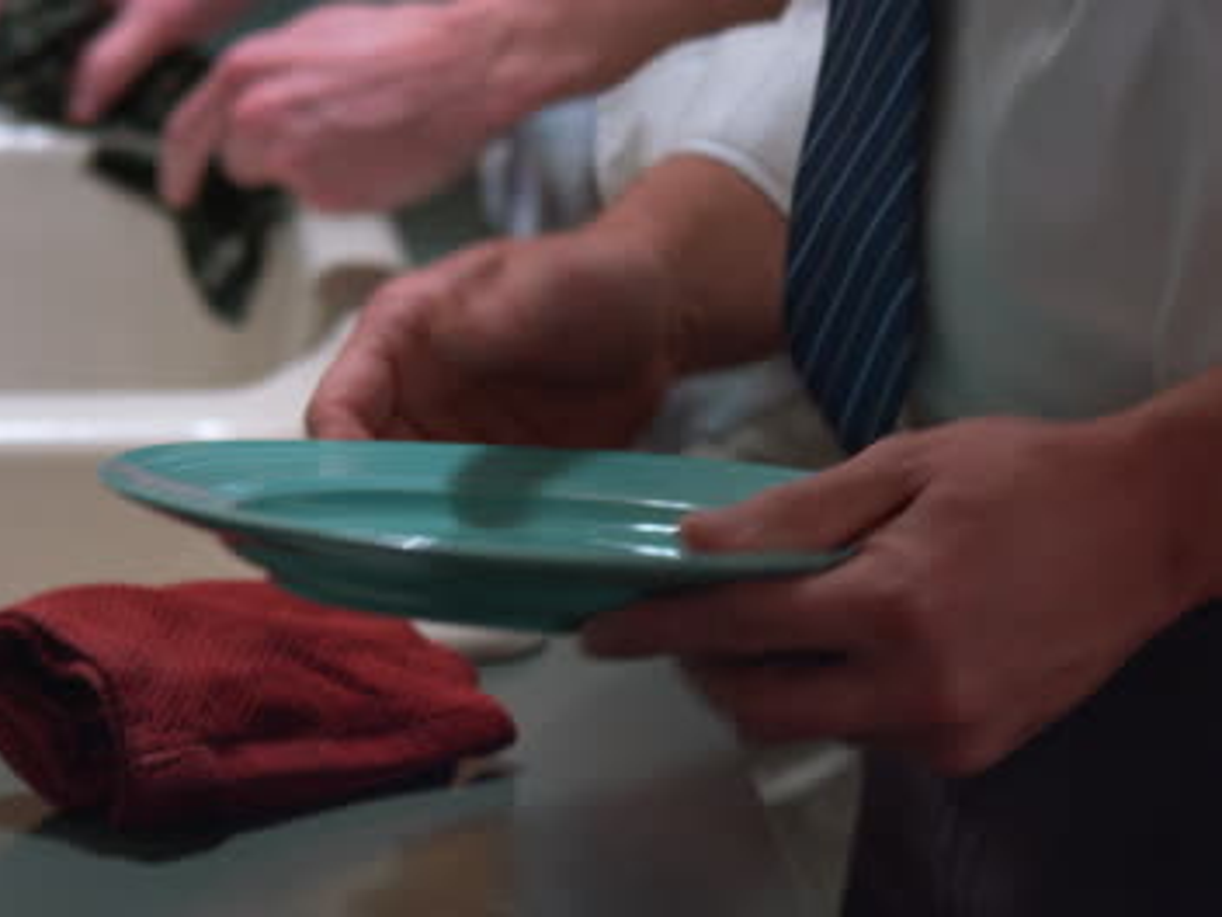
[request] how far away is the folded red cloth seen at [216, 703] from the point at [1133, 613]
[reply] 13.1 inches
[request] How far does the camera sit from the folded red cloth seen at [216, 703]?
[reply] 40.7 inches
[request] Q: distance between the point at [1067, 71] and the teal plate seen at [456, 526]?
[reply] 10.5 inches
